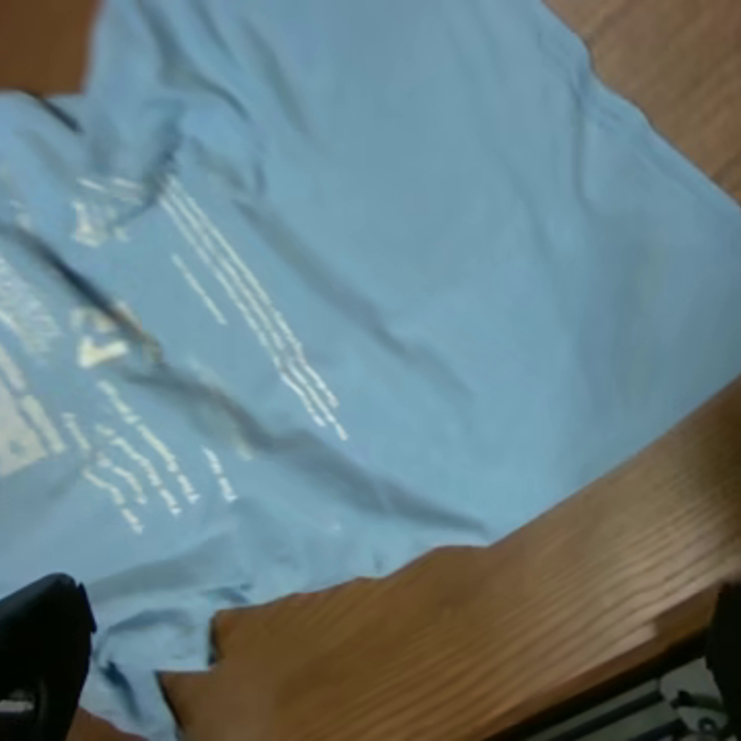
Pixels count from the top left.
1. Where is the cloth seen at x=252, y=311 left-right relative to the gripper fingers, and how far?
Options: right by 3.8 in | left by 3.8 in
left by 3.8 in
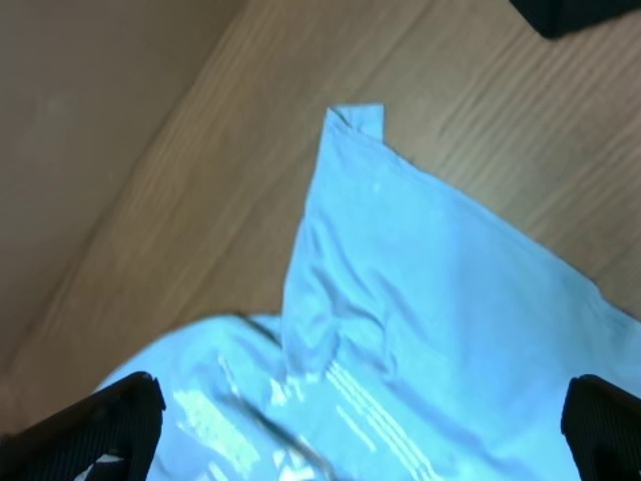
2. Where is the cloth seen at x=406, y=373 left-right relative to the gripper fingers, and how far?
Options: right by 1.7 in | left by 1.7 in
right by 1.7 in
